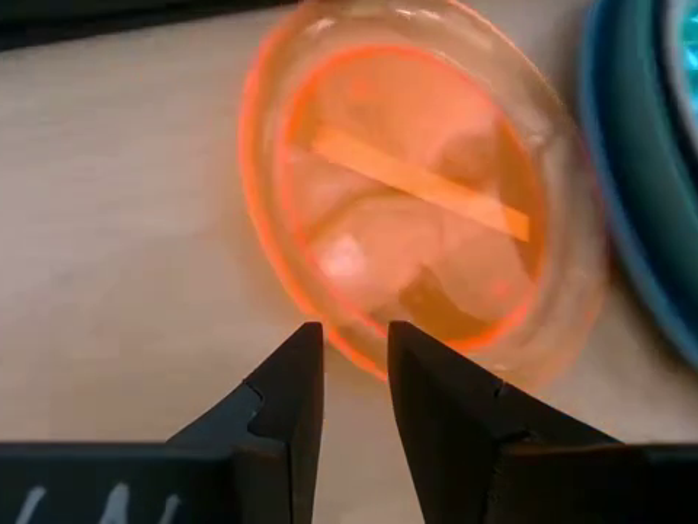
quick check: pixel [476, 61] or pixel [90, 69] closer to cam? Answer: pixel [90, 69]
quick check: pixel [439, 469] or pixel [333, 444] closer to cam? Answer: pixel [439, 469]
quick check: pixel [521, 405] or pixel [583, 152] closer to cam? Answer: pixel [521, 405]
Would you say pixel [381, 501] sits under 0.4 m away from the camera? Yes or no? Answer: yes
